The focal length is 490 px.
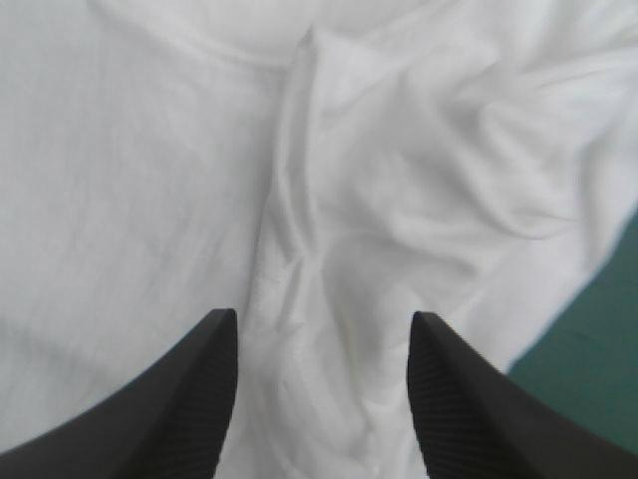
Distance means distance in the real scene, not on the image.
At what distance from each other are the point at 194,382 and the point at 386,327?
0.104 meters

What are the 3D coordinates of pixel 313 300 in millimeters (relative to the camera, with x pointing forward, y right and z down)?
(185, -1, 32)

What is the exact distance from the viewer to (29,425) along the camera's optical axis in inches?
7.99

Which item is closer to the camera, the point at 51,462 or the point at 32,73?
the point at 51,462

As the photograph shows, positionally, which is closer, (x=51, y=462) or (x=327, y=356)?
(x=51, y=462)

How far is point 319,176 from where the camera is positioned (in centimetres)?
17.4

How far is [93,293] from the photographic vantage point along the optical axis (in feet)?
0.623

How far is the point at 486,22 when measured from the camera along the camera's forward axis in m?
0.159

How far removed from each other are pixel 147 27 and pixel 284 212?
78mm

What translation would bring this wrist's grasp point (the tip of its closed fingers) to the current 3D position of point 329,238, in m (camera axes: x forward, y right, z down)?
(0.058, 0.003, -0.024)

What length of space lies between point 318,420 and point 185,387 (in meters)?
0.124

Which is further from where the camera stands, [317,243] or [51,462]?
[317,243]

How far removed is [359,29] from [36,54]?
11.1 centimetres

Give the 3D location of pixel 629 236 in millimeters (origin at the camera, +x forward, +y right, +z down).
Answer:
(180, 113, 7)

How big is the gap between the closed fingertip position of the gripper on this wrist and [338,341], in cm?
6.6

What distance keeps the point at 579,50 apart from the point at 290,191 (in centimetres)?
10.4

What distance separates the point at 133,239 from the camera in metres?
0.184

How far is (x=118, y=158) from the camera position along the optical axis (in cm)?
17.8

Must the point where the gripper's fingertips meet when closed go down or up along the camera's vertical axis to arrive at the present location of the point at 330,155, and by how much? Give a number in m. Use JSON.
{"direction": "up", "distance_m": 0.054}

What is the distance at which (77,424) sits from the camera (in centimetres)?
7.2

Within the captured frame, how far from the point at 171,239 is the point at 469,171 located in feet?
0.359

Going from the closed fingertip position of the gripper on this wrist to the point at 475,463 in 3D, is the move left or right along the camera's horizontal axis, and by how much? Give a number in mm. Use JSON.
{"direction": "right", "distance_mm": 23}

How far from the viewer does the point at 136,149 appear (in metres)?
0.177

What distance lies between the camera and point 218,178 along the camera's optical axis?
178mm

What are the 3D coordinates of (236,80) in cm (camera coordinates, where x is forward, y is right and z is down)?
(17.0, -2.8, -4.7)
